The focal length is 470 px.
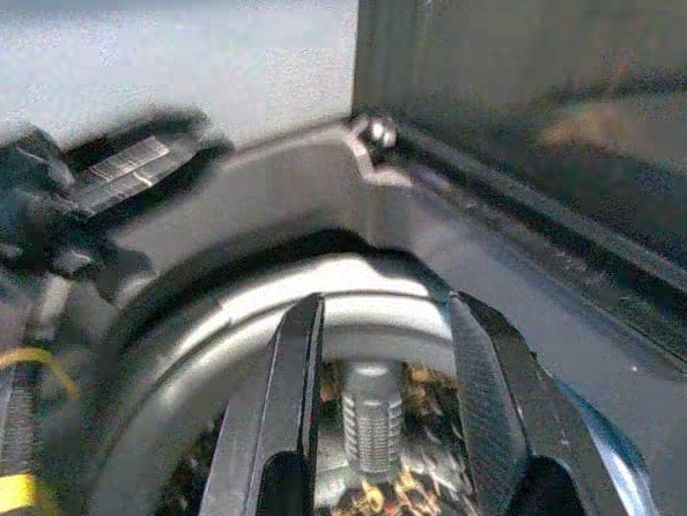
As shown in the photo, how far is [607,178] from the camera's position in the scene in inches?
9.68

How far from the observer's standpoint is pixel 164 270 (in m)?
0.364

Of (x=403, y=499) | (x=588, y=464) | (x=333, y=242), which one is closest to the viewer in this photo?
(x=588, y=464)

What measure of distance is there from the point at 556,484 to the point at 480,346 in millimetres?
27

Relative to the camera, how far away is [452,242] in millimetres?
312

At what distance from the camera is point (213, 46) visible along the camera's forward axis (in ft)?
1.590

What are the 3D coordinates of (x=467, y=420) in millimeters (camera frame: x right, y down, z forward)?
(25, 32, 94)

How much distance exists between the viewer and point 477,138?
12.30 inches

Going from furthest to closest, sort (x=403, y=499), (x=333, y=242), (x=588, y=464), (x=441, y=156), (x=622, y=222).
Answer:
(x=403, y=499), (x=333, y=242), (x=441, y=156), (x=622, y=222), (x=588, y=464)

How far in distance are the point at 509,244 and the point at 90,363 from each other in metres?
0.290

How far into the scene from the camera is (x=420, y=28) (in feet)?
1.013

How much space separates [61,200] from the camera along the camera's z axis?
16.8 centimetres

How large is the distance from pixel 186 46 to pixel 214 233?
0.750 feet

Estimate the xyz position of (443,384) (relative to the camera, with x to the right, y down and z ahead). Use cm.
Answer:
(11.3, 14.3, 53.4)

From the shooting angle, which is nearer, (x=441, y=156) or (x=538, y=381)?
(x=538, y=381)

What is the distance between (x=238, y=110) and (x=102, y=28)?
0.501ft

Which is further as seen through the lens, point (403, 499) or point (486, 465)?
point (403, 499)

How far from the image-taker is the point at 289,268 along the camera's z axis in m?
0.435

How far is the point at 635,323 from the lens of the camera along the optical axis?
22.1cm

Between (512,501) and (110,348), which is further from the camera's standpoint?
(110,348)

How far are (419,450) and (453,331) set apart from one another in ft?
1.811

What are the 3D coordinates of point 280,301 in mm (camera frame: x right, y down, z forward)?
(-57, 39, 426)

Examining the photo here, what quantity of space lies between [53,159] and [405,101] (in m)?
0.252
